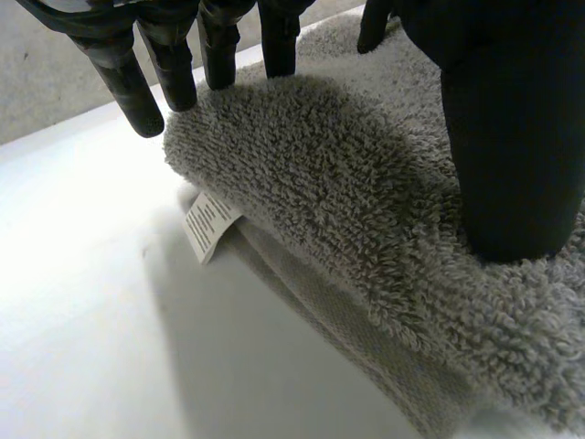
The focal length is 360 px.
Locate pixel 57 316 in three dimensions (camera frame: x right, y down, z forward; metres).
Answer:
(-0.162, 0.065, 0.245)

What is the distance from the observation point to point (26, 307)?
0.844 feet

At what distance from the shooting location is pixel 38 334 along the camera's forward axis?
0.235m

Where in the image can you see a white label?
[208, 226]

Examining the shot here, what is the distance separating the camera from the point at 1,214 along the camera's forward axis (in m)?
0.369

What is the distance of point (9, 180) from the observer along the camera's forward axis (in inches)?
16.93

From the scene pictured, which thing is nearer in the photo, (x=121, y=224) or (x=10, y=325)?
(x=10, y=325)

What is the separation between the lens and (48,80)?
0.539m

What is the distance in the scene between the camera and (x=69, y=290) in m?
0.265

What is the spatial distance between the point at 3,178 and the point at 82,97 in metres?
0.194

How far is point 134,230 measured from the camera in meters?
0.311

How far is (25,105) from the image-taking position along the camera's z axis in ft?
1.762

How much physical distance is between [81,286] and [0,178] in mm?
283

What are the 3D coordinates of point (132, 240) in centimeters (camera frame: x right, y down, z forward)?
(-13.5, 1.5, 30.1)

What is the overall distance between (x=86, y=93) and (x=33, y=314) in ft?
1.431

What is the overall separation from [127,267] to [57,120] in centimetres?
42.3
